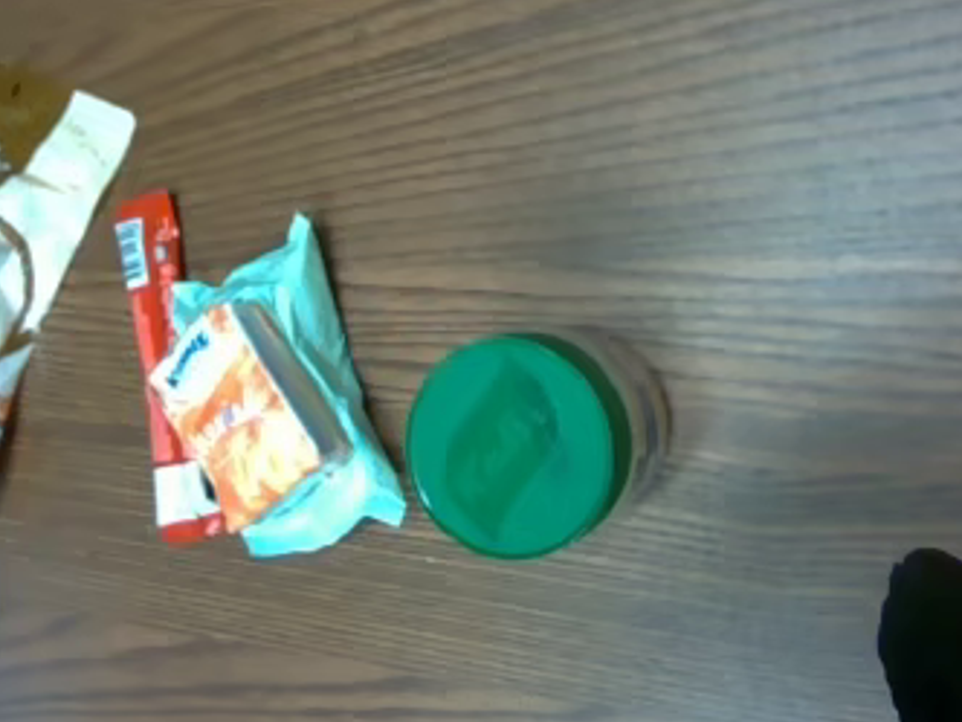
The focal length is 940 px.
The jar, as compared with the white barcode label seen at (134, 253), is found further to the right in the image.
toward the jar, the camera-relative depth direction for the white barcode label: closer
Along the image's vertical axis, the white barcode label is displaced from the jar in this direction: up.
